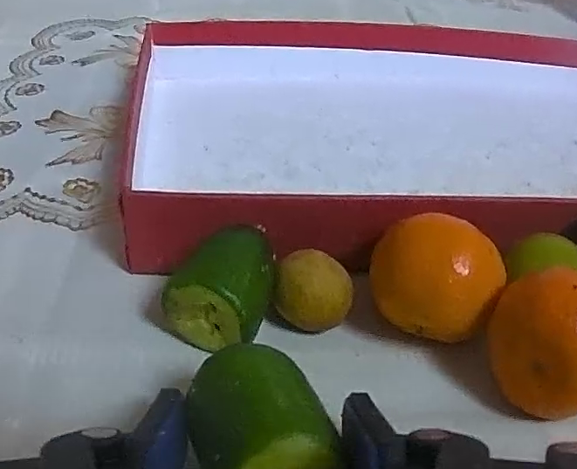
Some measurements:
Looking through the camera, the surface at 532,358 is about 17.0cm away.
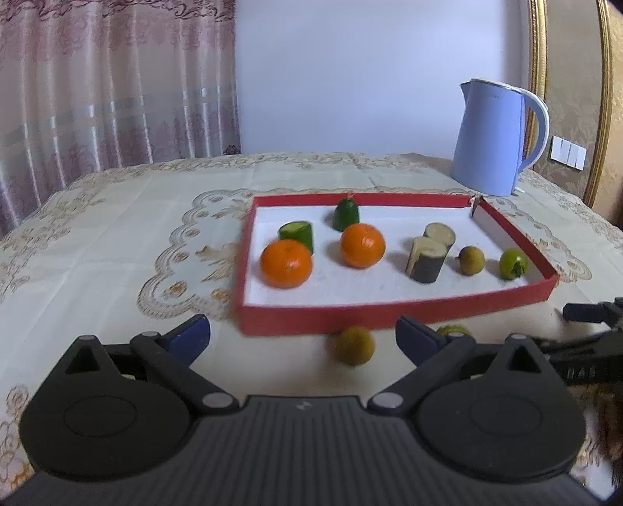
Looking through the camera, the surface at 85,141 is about 62.1cm away.
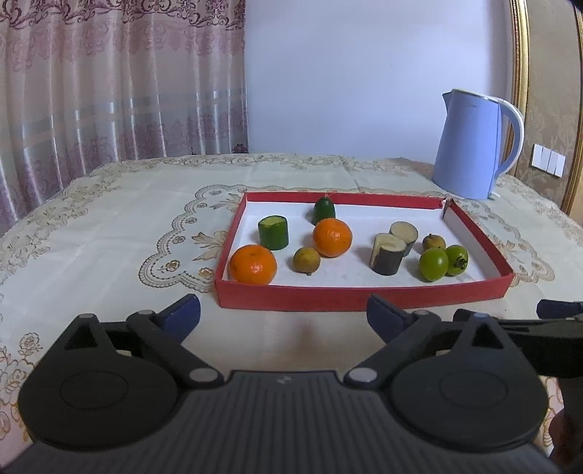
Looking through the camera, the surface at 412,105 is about 95.5cm away.
